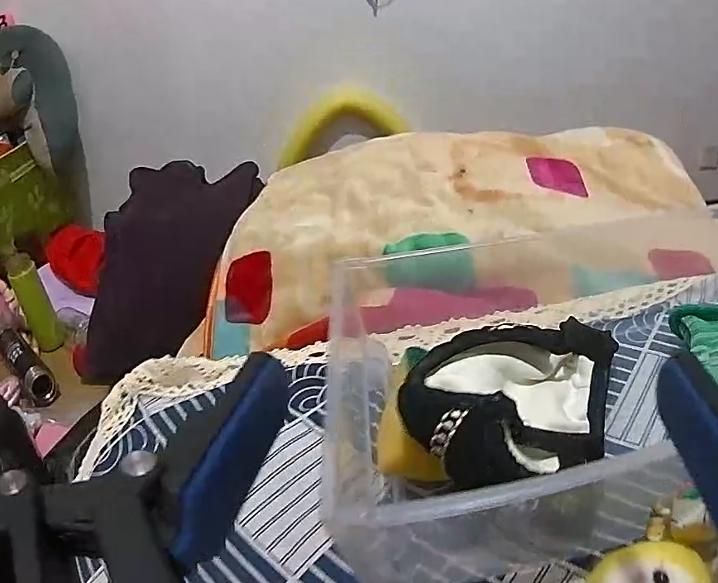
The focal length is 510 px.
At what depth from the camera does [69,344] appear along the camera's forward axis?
836 millimetres

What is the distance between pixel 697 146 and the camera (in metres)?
1.45

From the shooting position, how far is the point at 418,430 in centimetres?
18.4

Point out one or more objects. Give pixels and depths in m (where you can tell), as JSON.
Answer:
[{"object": "beige blanket", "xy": [473, 191], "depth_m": 0.648}, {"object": "clear plastic bin", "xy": [473, 501]}, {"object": "black-and-white garment", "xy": [514, 414], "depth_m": 0.184}]

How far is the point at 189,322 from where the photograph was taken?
62.9 centimetres

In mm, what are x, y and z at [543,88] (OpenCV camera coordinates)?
(544, -609, 1369)

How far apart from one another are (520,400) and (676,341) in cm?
11.6

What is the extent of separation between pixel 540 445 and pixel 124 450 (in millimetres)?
233

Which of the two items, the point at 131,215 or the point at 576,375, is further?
the point at 131,215

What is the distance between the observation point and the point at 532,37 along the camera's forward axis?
1.28 m

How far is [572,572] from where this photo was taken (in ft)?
0.57

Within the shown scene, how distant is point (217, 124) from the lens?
57.24 inches

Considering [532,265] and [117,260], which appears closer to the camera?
[532,265]

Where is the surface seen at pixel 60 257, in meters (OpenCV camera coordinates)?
(-0.619, -0.044, 0.914)

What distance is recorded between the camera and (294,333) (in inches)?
21.66

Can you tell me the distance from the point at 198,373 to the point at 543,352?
8.90 inches

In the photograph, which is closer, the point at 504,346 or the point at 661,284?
the point at 504,346

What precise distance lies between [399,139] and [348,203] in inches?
7.32
